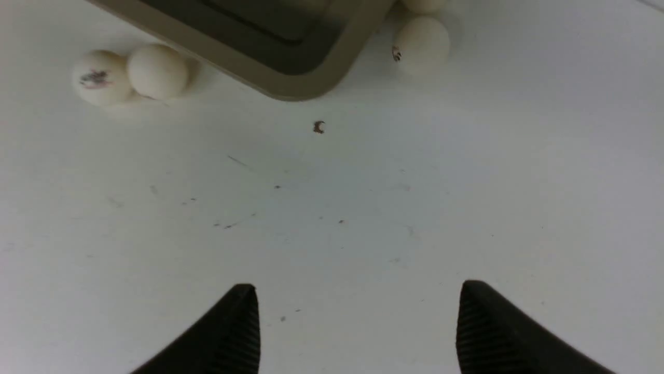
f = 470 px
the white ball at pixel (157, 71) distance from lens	0.336 meters
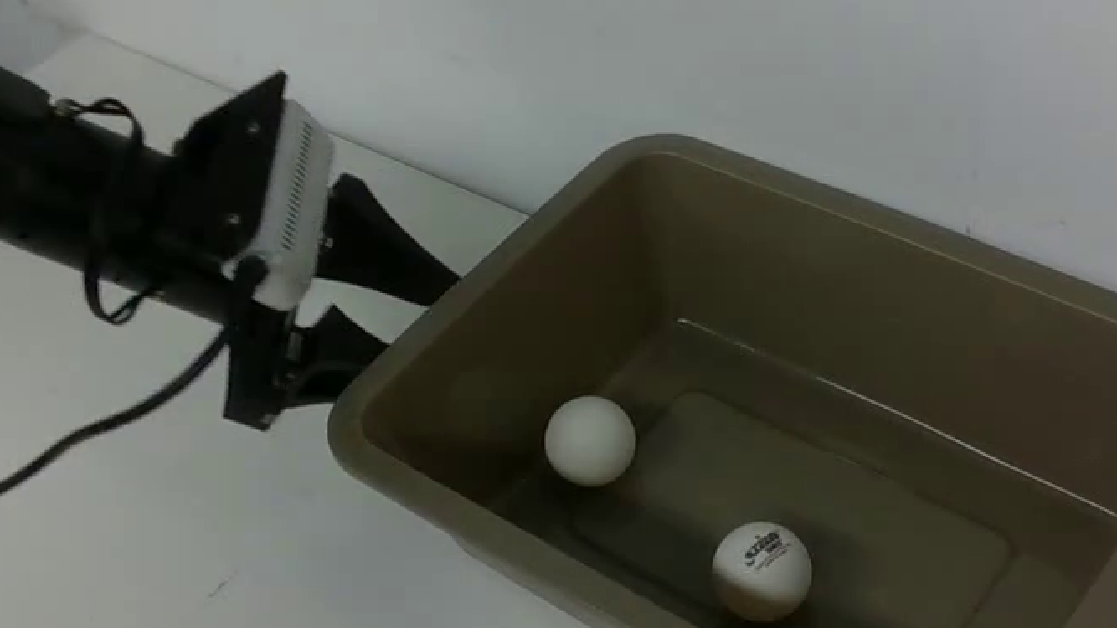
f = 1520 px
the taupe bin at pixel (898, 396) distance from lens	0.693 meters
